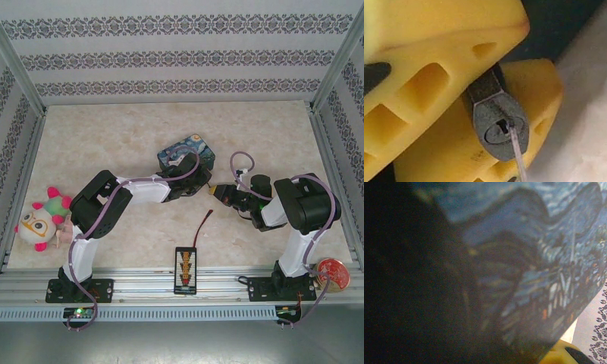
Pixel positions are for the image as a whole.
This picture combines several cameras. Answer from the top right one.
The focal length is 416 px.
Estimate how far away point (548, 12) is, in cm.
14.1
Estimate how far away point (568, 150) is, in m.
0.148
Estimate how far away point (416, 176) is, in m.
0.111
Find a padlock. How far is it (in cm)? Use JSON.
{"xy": [486, 104], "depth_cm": 9.9}
